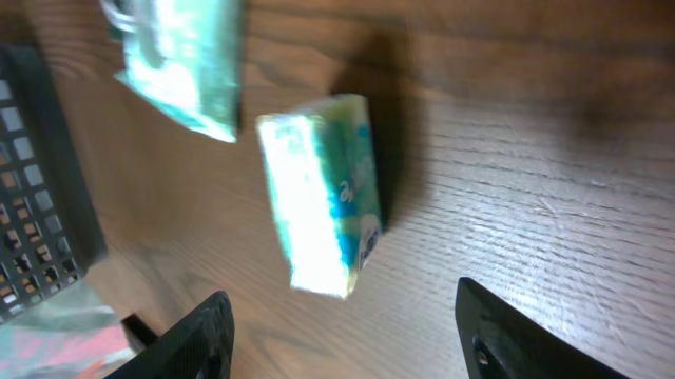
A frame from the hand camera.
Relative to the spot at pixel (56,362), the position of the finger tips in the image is higher.
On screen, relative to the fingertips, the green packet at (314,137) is higher.
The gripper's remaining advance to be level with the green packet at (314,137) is 4cm.
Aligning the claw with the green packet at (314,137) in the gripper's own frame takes 1cm left and 4cm up.
